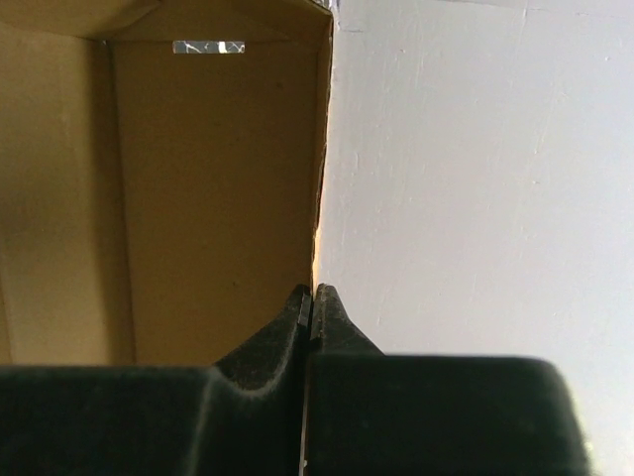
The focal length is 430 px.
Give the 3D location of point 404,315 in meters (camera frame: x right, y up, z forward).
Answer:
(0.137, -0.121, 0.662)

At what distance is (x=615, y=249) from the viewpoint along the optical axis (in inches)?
22.10

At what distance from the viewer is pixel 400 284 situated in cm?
64.8

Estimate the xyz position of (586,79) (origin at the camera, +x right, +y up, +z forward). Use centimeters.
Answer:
(33.3, 19.5, 51.2)

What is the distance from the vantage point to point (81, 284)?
0.18 meters

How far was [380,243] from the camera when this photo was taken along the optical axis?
0.64 meters

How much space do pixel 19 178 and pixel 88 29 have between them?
0.06 m

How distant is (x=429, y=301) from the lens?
2.121ft

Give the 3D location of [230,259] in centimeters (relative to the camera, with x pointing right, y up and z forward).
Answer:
(-3.7, -0.9, 18.4)

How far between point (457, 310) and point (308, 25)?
0.56 meters

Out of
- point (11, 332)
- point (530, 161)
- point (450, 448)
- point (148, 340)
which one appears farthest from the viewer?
point (530, 161)

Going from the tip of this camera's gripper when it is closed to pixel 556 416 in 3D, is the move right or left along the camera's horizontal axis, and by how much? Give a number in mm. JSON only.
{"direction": "right", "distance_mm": 19}

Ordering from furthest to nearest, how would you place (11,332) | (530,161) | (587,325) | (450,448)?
(587,325) → (530,161) → (11,332) → (450,448)

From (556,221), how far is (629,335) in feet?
0.67

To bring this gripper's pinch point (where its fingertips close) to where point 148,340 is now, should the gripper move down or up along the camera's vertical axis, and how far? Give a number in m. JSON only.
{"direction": "down", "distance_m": 0.030}

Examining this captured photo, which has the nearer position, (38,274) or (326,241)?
(38,274)

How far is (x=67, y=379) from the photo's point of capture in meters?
0.03

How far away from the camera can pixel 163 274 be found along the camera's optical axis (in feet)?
0.65

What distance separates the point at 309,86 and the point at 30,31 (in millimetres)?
100

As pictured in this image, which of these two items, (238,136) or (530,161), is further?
(530,161)

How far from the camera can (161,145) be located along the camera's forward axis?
18.3 centimetres

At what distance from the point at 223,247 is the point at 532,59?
50.8cm

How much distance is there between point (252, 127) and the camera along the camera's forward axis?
0.558 feet

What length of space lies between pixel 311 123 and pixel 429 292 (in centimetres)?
52.5

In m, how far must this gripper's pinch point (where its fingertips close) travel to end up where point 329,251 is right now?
0.51

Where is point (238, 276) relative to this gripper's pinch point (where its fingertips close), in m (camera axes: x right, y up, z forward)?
(-0.032, 0.003, 0.036)

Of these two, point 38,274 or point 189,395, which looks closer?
point 189,395
